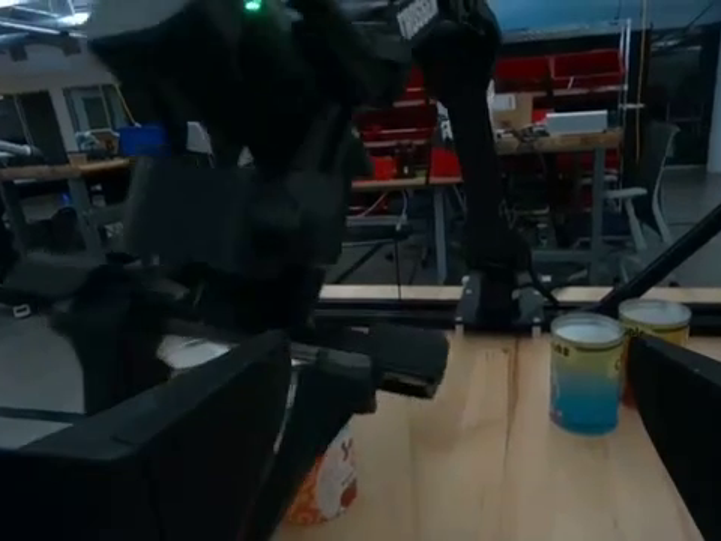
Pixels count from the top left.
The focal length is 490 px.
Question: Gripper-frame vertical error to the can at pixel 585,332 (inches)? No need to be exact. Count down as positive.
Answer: 6

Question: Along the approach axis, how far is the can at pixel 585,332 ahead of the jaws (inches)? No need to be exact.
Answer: 12

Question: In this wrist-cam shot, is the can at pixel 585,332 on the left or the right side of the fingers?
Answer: right

